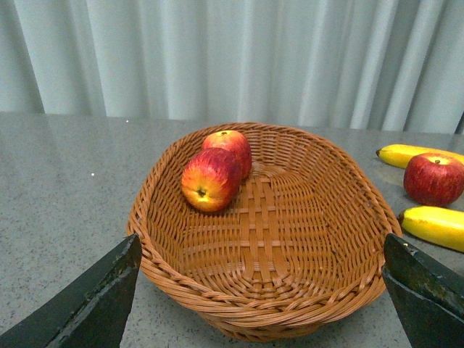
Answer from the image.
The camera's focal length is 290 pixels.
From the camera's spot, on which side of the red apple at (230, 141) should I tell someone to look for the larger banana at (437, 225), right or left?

right

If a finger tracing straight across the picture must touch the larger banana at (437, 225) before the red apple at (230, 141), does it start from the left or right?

right

